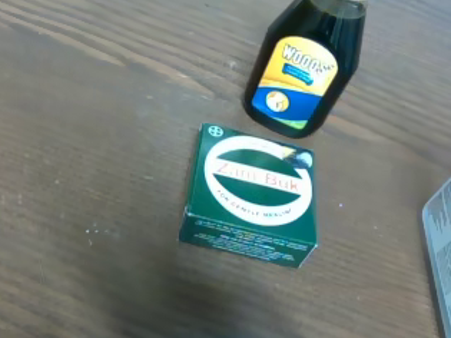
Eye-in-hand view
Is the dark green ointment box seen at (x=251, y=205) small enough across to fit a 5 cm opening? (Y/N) N
